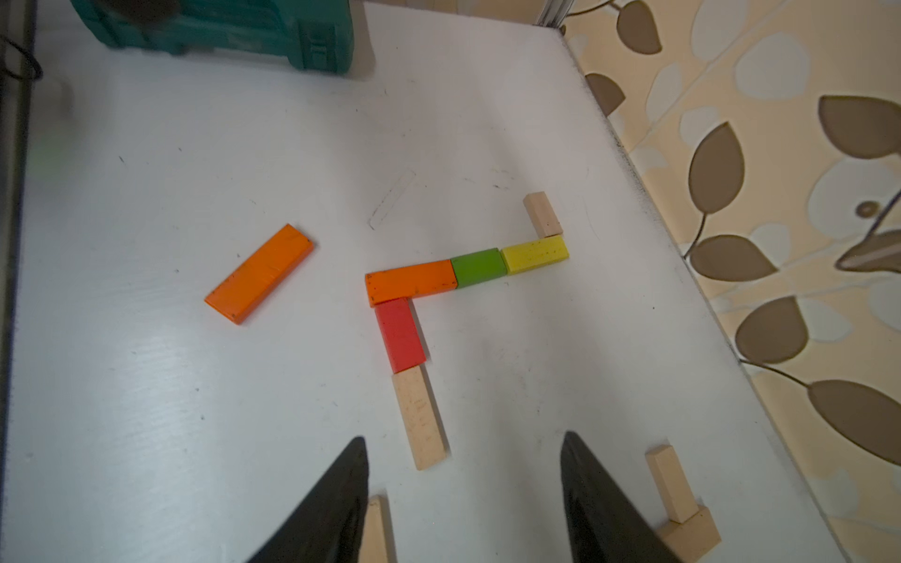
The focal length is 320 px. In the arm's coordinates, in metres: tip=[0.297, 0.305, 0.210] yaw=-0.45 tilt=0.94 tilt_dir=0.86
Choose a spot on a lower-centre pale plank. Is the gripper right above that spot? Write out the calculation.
Lower-centre pale plank: at (418, 418)
Going straight down, the gripper lands at: (378, 440)
Error right in the image ≈ 0.031 m
Error up in the image ≈ 0.016 m
Image right, in the arm's axes = (cos(yaw), sin(yaw)) = (cos(-0.45), sin(-0.45)) = (0.900, -0.435)
Image up, in the arm's axes = (-sin(yaw), cos(yaw)) = (0.435, 0.900)
Move = error right · image right + error up · image up = 0.031 · (0.900, -0.435) + 0.016 · (0.435, 0.900) = (0.035, 0.001) m
New position = tip + move = (0.297, 0.305) + (0.035, 0.001) = (0.332, 0.306) m
Length of the move = √(0.035² + 0.001²) = 0.035 m
Lined up (within 0.02 m)? 0.035 ≥ 0.02, so no
